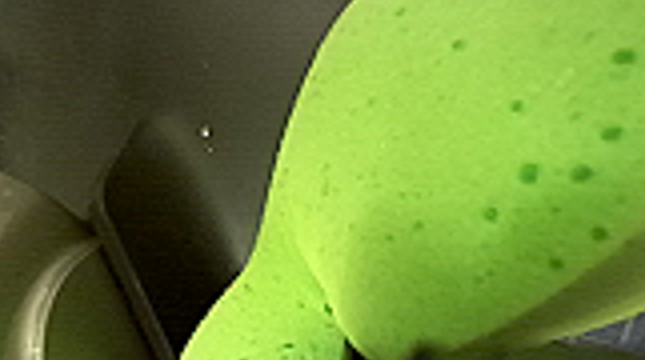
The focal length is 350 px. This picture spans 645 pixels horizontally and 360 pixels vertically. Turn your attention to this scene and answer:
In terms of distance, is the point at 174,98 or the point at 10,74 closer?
the point at 174,98

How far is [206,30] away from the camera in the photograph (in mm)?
195

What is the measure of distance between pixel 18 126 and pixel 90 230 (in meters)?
0.19

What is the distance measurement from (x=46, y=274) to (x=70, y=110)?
0.17 meters

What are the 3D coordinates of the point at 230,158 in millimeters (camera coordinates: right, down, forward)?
(-51, -12, 194)

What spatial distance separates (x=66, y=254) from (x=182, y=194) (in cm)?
5.8

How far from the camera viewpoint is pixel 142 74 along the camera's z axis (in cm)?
21.1

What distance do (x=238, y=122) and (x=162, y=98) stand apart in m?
0.05

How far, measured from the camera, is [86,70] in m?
0.26

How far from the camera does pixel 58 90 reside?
26.6 centimetres

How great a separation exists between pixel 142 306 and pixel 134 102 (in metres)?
0.12

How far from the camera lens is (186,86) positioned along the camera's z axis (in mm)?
201

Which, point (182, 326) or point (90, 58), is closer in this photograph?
point (182, 326)

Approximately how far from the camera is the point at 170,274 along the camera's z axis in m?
0.17

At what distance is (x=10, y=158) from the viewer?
0.924 ft

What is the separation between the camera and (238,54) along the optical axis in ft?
0.62

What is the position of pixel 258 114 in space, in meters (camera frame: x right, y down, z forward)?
(-0.035, -0.036, 0.189)

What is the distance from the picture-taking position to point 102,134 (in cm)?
25.3

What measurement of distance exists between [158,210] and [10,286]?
2.55 inches

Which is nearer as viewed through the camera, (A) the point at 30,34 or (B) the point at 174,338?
(B) the point at 174,338

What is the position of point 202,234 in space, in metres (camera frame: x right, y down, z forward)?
(-0.065, 0.029, 0.186)
